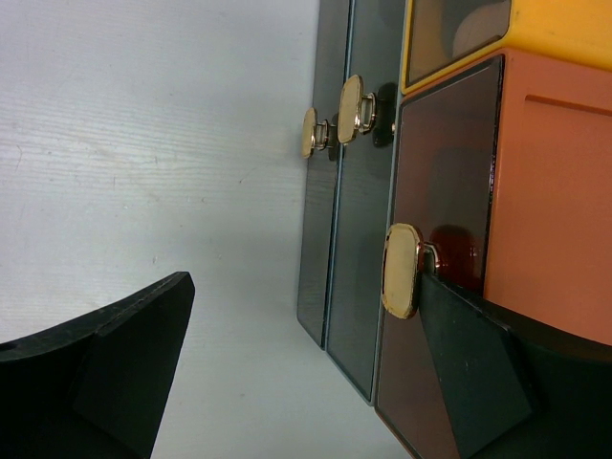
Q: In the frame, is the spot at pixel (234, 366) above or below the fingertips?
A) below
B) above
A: A
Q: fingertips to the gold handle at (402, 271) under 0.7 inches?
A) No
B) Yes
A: A
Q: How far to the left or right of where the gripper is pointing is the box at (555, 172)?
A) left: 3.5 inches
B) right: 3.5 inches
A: B
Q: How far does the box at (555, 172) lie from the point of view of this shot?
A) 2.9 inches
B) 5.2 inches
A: B
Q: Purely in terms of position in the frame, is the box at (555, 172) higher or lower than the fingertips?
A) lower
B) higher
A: B
